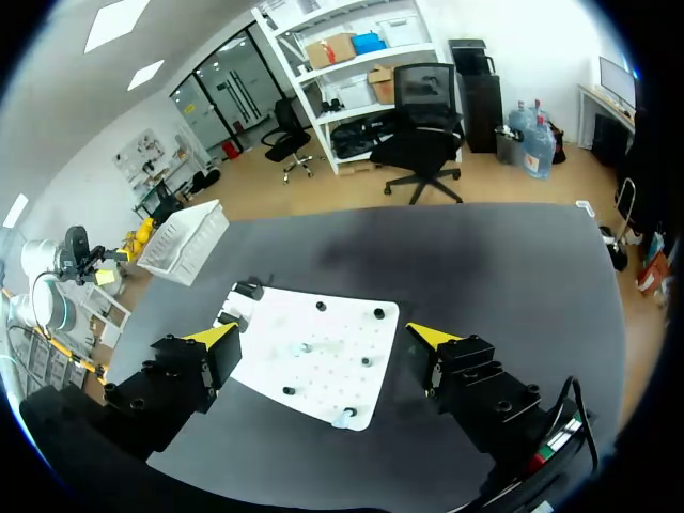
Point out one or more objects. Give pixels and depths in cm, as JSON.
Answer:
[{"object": "basket", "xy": [193, 238], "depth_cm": 48.8}, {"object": "board", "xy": [279, 364], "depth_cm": 26.4}]

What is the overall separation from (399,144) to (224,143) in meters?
4.249

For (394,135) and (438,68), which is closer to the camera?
(438,68)

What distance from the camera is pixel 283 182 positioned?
7.946ft

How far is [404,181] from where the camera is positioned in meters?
1.508

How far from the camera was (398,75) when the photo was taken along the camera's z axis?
1.118 m

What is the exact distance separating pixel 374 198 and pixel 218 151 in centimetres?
449.8

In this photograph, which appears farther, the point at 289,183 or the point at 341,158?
the point at 289,183

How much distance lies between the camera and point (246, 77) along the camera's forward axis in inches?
118.79

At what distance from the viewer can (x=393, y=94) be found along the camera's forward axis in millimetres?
1290

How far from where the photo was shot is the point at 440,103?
1.145 m

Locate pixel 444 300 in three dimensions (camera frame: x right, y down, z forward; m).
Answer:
(0.139, 0.063, 0.246)

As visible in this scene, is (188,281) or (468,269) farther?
(188,281)

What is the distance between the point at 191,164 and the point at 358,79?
4.444m

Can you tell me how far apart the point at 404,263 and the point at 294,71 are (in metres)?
2.090

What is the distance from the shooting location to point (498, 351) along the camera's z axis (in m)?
0.177

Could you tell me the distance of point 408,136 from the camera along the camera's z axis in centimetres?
131.6

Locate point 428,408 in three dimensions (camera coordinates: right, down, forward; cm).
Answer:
(10.1, 16.4, 17.3)
